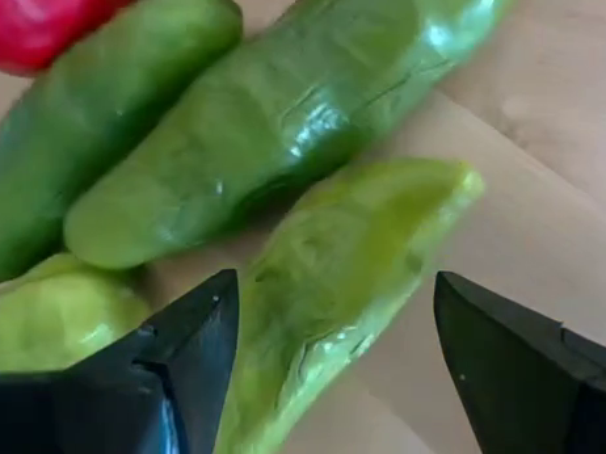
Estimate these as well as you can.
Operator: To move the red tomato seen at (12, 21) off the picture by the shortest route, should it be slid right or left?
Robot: Left.
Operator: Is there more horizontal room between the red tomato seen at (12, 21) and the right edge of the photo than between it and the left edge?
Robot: Yes.
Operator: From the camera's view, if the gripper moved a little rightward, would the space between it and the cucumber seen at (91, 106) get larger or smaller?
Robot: Larger.
